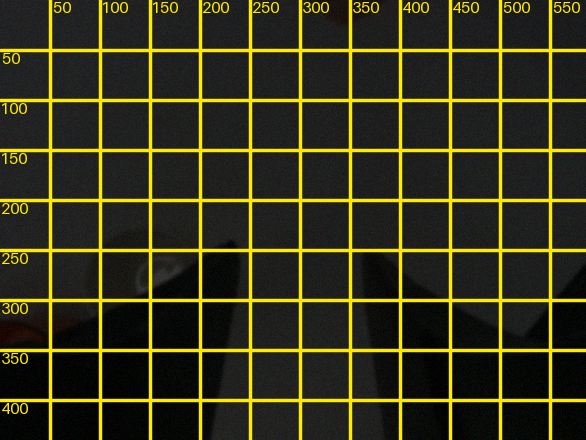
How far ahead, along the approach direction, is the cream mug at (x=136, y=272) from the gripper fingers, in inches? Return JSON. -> {"result_in": 4.2}
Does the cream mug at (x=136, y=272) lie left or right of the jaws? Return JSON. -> {"result": "left"}
